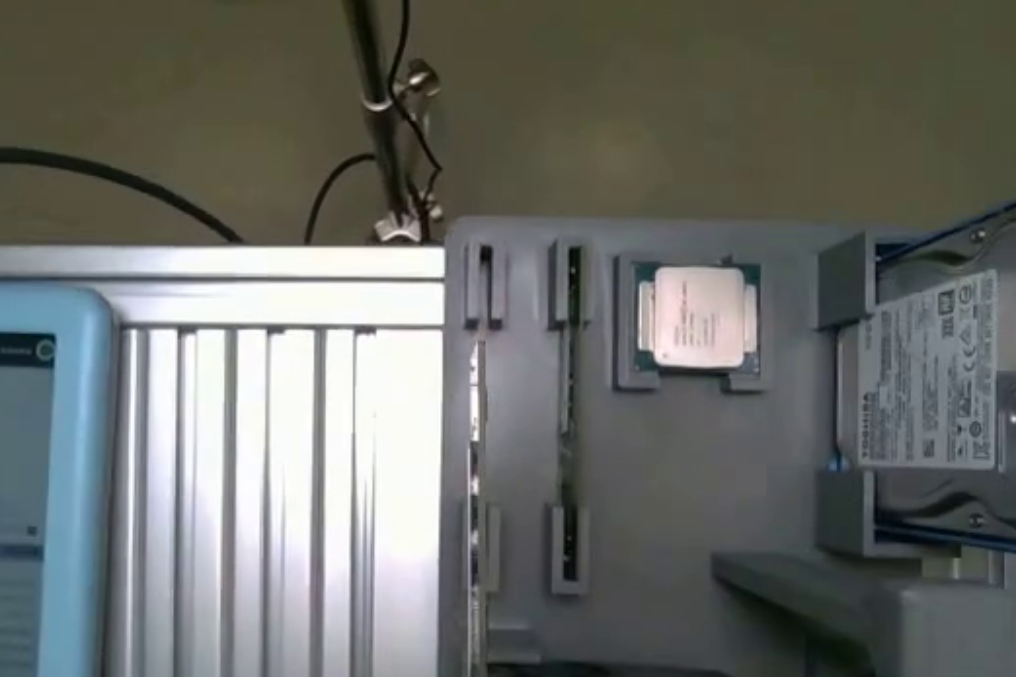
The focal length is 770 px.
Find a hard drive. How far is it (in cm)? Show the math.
Pixel: (944, 365)
Opposite edges: (941, 235), (941, 539)
Span in pixels = 539 − 235 = 304 px
Real span ≈ 10.4 cm
Depth = focal length × real span / span in pixels = 770 × 10.4 / 304 = 26.3 cm
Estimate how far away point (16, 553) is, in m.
0.311
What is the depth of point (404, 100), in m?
0.543
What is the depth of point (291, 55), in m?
1.186
